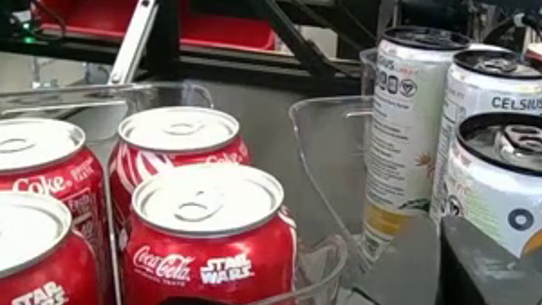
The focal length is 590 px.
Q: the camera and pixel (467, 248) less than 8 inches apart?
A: yes
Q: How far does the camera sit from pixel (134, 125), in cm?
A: Its depth is about 28.7 centimeters.
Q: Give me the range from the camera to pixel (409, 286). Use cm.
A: It's 7.4 centimeters away.
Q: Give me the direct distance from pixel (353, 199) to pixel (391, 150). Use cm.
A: 22.9 centimeters or so.
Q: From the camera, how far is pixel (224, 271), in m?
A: I'd say 0.210 meters.
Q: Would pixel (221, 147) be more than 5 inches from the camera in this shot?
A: yes
